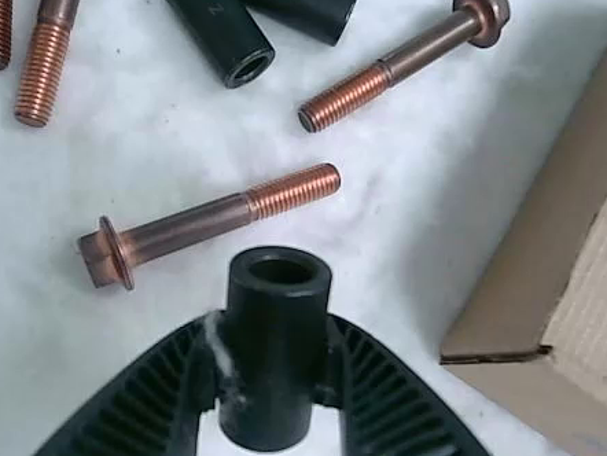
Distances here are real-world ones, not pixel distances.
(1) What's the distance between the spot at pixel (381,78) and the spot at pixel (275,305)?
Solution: 10.1 cm.
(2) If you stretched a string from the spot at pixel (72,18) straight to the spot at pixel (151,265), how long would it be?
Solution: 7.5 cm.
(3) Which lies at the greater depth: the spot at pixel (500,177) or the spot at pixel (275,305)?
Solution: The spot at pixel (500,177).
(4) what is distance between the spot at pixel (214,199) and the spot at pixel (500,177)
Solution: 9.3 cm.
